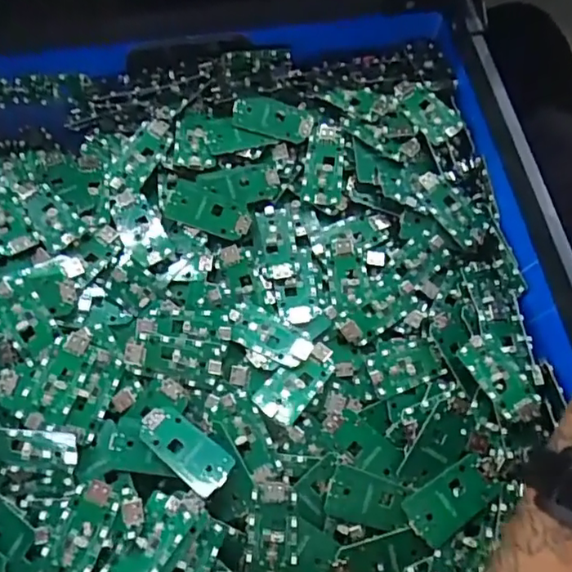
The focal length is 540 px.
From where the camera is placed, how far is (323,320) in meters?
0.40

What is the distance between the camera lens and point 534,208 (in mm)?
442

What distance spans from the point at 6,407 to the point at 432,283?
1.021ft

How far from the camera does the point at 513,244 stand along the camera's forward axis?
1.324ft

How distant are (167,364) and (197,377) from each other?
2.2cm

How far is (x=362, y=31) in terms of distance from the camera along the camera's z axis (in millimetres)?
461

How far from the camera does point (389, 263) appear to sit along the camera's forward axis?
1.357 ft

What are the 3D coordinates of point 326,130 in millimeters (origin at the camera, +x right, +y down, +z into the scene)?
(33, -127, 443)

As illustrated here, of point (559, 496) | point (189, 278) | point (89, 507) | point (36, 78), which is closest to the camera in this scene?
point (559, 496)

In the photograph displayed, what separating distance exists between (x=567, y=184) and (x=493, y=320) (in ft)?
0.49

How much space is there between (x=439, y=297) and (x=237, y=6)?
0.29 meters

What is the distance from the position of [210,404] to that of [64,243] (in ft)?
0.53

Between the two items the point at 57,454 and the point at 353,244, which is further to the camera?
the point at 353,244

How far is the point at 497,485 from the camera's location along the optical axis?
1.124 ft

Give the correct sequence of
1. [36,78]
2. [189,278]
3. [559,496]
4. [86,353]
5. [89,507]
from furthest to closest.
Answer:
[36,78], [189,278], [86,353], [89,507], [559,496]

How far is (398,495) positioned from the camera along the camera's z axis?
0.35m

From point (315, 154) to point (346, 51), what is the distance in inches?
4.46

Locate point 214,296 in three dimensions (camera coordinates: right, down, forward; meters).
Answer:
(-0.052, 0.007, 0.397)

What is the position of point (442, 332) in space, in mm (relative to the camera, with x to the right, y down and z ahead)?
(115, 35, 397)

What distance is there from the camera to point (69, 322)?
37.7 centimetres

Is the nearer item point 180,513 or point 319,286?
point 180,513

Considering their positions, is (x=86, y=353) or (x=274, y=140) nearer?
(x=86, y=353)

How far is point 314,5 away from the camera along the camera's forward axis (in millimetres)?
466
